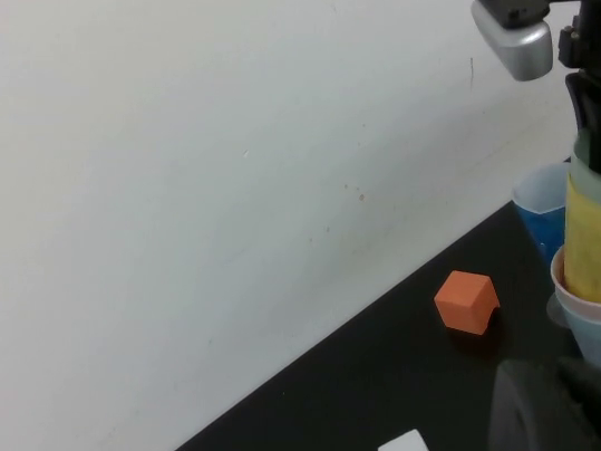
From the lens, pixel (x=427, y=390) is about 581 mm away.
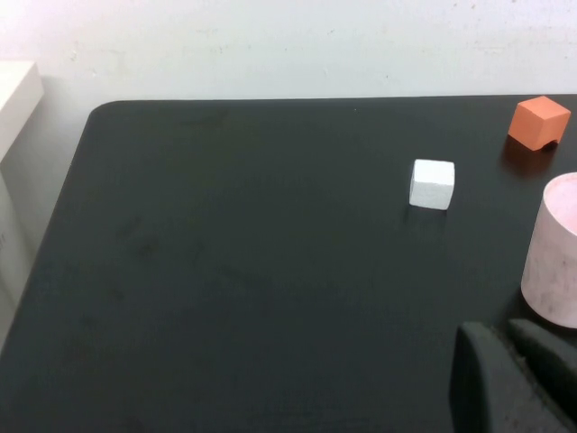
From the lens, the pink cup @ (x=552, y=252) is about 371 mm away.
